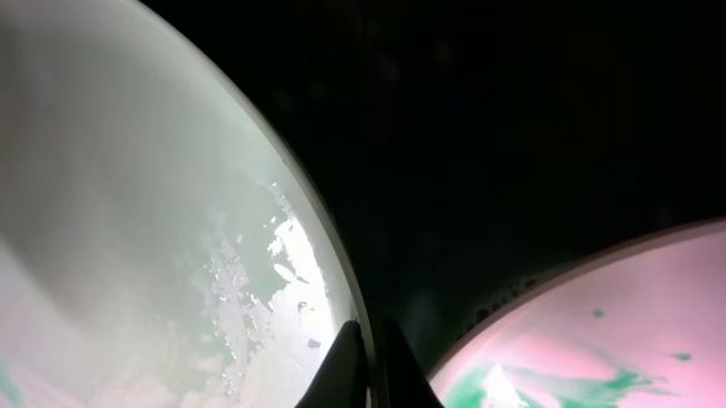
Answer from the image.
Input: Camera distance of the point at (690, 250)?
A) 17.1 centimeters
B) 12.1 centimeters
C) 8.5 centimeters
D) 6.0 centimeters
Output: C
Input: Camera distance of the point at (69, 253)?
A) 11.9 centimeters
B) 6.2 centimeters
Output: A
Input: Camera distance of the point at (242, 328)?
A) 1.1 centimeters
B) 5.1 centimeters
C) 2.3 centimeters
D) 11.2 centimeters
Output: D
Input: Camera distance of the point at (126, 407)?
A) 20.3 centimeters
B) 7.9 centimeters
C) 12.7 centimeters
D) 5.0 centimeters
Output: C
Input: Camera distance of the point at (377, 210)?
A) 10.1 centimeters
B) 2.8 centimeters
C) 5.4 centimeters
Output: A
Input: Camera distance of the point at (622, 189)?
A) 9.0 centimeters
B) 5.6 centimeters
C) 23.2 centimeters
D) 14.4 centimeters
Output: A
